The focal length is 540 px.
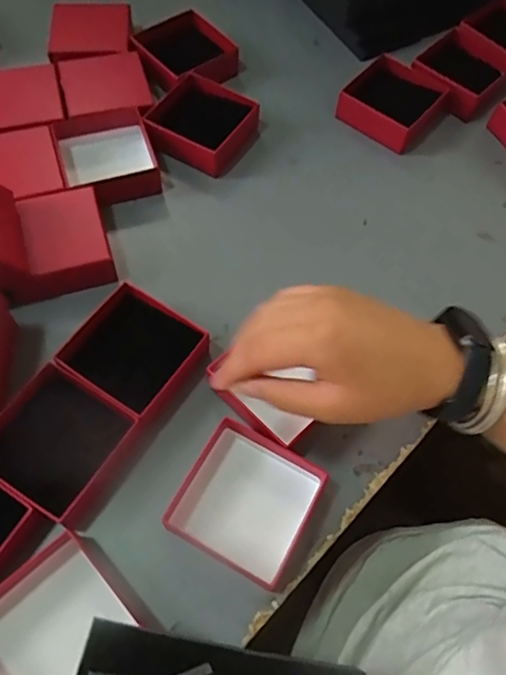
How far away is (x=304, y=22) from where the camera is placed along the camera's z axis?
2.247ft

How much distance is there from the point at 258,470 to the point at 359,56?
0.518m

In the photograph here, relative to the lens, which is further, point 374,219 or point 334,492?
point 374,219

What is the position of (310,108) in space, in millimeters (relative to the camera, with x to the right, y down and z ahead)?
(66, -259, 608)

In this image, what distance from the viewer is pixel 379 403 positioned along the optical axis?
0.939 ft

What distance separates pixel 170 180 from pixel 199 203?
0.143 feet

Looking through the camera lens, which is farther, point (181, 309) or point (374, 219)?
point (374, 219)

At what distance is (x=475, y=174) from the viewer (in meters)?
0.566

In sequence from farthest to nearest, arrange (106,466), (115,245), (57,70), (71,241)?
(57,70), (115,245), (71,241), (106,466)

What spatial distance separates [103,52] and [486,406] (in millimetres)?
539

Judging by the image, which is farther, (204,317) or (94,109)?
(94,109)

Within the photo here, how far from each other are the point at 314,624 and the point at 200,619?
0.456 ft

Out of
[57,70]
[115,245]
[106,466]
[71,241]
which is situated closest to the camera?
[106,466]

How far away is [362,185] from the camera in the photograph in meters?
0.547

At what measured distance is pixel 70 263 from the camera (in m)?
0.452

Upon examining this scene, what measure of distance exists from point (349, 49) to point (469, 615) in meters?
0.614

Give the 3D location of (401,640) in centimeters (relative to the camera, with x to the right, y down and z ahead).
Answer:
(10.7, 21.8, 38.7)

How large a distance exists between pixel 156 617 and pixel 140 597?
1.7 cm

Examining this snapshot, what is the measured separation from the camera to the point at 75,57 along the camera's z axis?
579 mm

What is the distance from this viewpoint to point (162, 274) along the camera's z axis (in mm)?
488

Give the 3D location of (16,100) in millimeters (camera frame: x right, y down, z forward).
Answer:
(-239, -239, 541)

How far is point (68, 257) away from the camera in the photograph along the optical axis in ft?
1.488

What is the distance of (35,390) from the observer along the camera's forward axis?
0.403m
